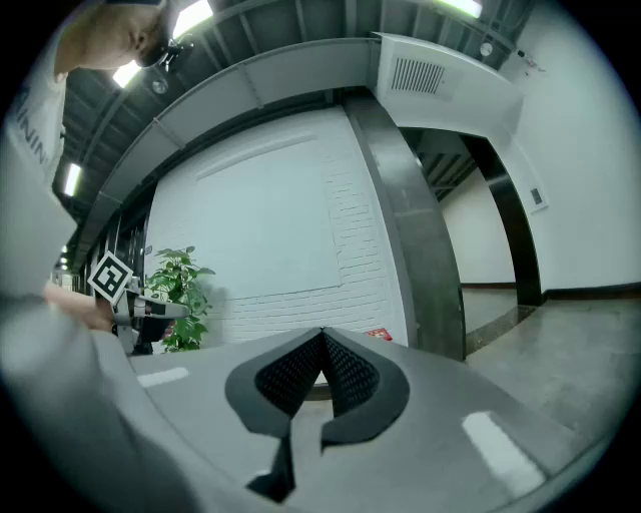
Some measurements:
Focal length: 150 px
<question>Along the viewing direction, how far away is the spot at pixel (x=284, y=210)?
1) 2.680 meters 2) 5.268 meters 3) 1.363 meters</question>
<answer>3) 1.363 meters</answer>
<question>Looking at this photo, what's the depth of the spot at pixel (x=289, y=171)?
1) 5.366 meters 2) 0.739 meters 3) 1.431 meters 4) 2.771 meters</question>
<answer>3) 1.431 meters</answer>
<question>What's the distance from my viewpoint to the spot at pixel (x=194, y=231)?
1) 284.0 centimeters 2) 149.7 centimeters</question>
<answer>2) 149.7 centimeters</answer>
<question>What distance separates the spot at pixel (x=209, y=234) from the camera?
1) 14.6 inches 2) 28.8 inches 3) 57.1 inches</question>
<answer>3) 57.1 inches</answer>
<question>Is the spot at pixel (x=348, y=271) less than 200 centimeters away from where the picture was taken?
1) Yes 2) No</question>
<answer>1) Yes</answer>
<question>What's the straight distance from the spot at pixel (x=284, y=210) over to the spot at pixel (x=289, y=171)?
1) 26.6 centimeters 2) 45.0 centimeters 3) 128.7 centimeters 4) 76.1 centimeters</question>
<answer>2) 45.0 centimeters</answer>
